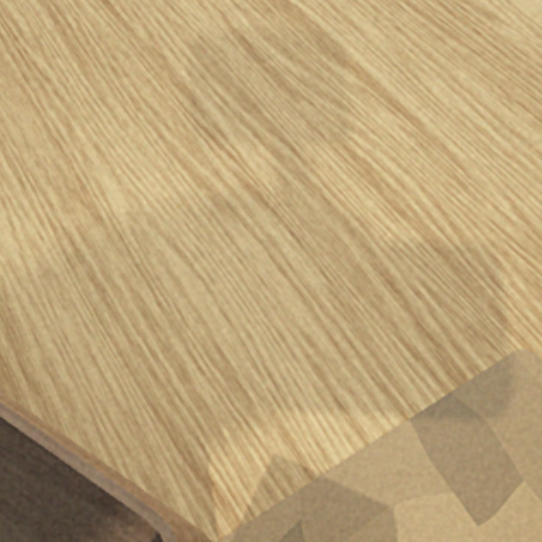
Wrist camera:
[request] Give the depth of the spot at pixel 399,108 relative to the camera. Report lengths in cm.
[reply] I'd estimate 38.3 cm.
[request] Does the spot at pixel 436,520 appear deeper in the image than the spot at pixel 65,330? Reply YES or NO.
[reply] NO.
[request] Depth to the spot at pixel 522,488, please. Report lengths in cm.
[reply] It's roughly 22.8 cm from the lens.
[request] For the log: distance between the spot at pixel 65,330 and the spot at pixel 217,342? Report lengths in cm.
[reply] About 9.0 cm, straight-line.
